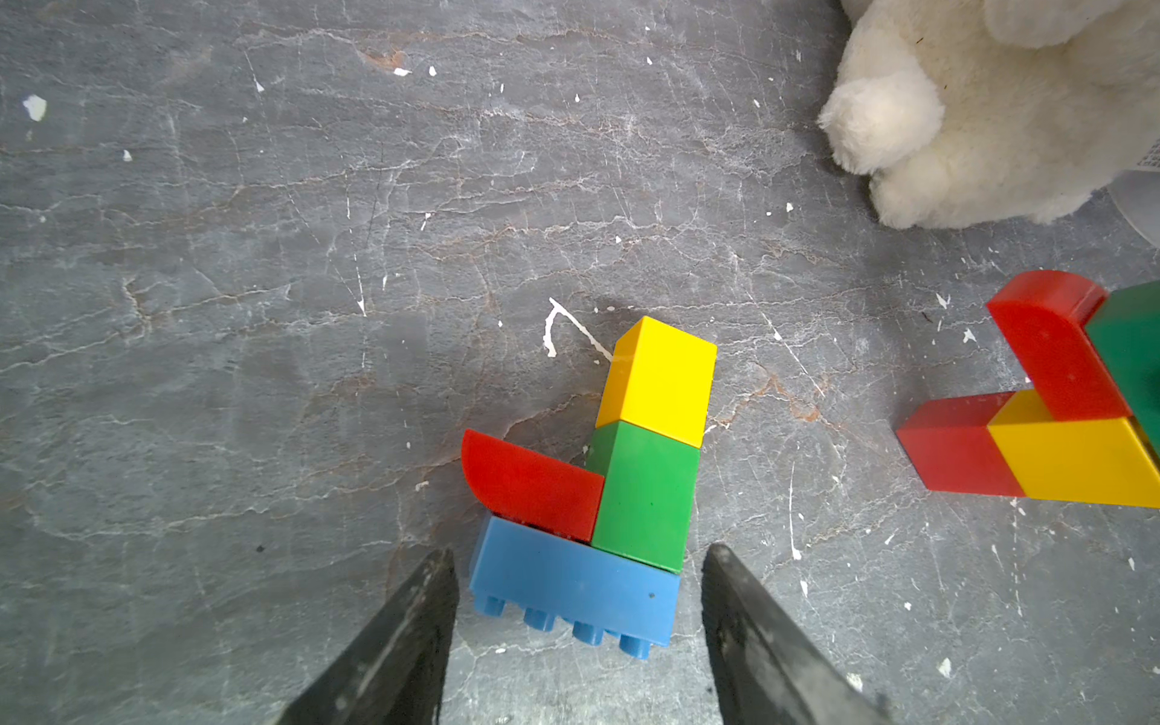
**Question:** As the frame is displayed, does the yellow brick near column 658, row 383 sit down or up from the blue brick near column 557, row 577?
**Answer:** Up

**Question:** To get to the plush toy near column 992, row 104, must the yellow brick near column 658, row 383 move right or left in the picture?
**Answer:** Right

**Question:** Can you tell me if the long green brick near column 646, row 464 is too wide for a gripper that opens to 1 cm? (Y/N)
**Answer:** Y

